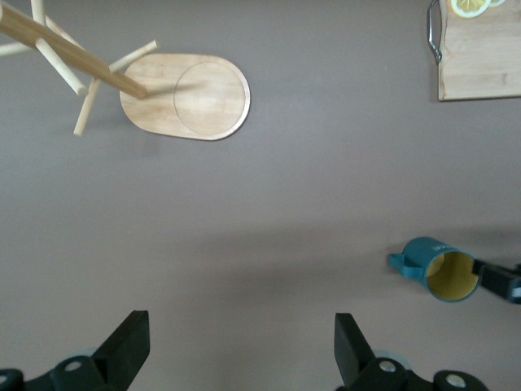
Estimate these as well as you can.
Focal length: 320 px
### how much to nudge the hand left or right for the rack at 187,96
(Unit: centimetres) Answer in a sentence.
The horizontal offset in the image from the tool tip to the rack at 187,96 is 11.6 cm to the left.

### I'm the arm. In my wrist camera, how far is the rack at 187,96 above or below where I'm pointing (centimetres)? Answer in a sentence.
Measured in the wrist cam image, the rack at 187,96's vertical distance from the end effector's aim line is 20.1 cm up.

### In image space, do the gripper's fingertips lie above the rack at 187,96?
No.

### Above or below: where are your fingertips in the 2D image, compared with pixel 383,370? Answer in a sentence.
The fingertips appear above pixel 383,370 in the 2D image.

